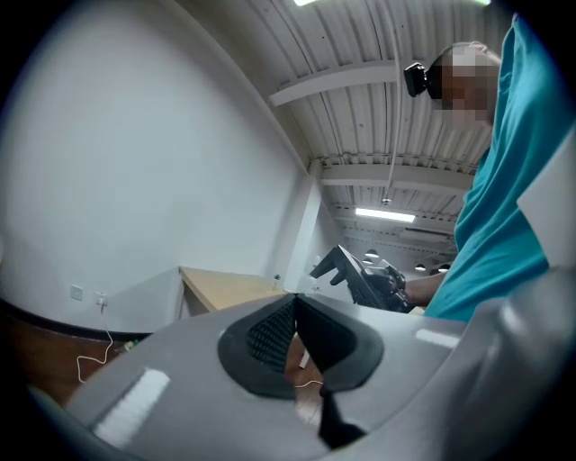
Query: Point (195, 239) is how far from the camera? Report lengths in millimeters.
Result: 952
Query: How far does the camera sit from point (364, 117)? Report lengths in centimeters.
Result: 120
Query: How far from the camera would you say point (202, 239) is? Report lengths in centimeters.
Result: 100
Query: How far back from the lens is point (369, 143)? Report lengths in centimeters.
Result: 151
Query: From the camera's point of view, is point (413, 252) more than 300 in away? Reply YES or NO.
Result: NO
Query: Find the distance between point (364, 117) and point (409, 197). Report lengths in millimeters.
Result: 1866
